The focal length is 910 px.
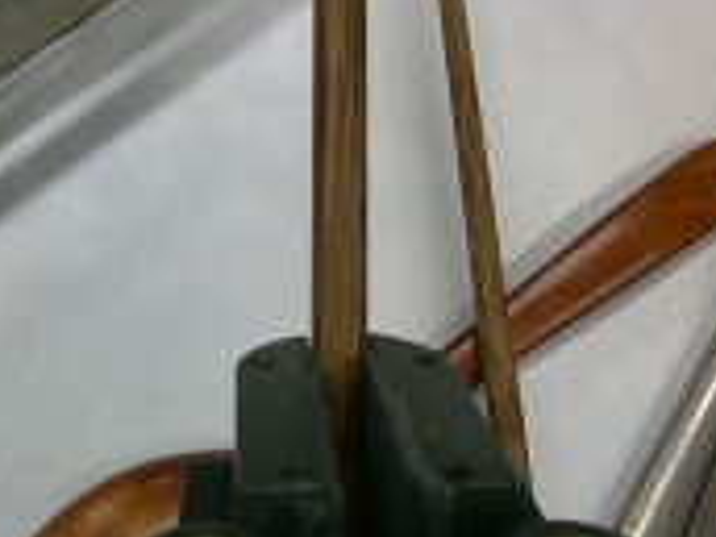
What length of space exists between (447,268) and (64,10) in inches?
3.56

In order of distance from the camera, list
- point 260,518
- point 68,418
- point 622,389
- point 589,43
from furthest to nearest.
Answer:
point 589,43, point 622,389, point 68,418, point 260,518

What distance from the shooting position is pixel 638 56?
8.18 inches

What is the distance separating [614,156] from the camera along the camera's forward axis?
20.0 centimetres

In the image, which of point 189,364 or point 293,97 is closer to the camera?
point 189,364

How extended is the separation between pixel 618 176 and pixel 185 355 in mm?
98

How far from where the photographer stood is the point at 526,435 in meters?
0.177

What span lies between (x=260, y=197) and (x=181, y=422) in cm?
4.8

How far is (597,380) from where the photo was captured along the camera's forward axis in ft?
0.605

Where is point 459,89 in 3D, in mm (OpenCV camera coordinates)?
(20, -37, 195)

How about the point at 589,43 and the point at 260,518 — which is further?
the point at 589,43

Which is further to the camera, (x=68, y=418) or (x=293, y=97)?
(x=293, y=97)

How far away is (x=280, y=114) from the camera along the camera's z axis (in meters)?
0.188

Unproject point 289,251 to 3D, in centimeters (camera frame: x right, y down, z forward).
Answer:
(-1.4, -0.3, 18.0)

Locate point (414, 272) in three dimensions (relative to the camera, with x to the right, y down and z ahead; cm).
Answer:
(1.1, 0.1, 18.3)

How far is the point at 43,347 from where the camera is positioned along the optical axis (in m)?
0.165

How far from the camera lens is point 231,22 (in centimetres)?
19.2

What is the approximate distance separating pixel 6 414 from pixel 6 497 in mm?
15

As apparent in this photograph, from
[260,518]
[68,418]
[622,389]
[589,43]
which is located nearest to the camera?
[260,518]

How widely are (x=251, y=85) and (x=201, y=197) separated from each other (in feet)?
0.088

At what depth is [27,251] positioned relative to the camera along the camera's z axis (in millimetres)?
169

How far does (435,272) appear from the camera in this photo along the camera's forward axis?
0.604 ft
